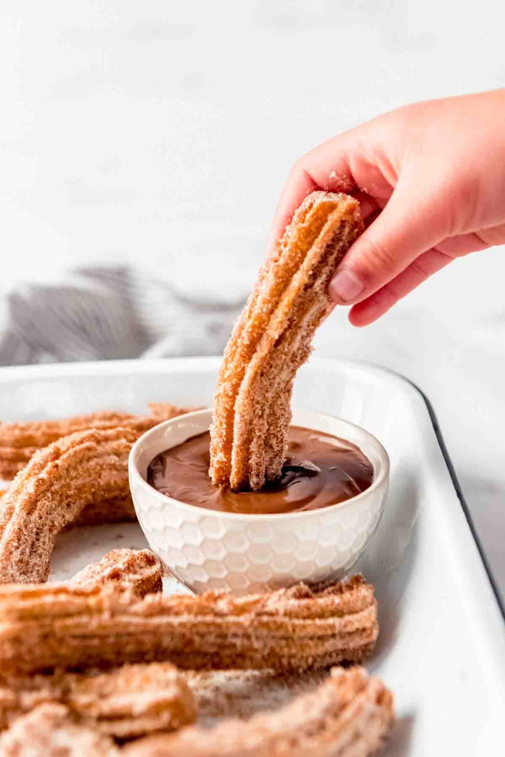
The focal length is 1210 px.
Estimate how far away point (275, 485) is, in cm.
44.3
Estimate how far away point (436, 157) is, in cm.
42.4
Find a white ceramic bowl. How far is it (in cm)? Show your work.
Pixel: (256, 534)
Opposite edges: (138, 516), (378, 521)
Size in pixels = √((378 − 138)² + (521 − 516)²) = 240 px
True size ≈ 8.3 cm
Depth = focal length × true size / size in pixels = 1210 × 8.3 / 240 = 41.8 cm
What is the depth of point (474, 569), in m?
0.396
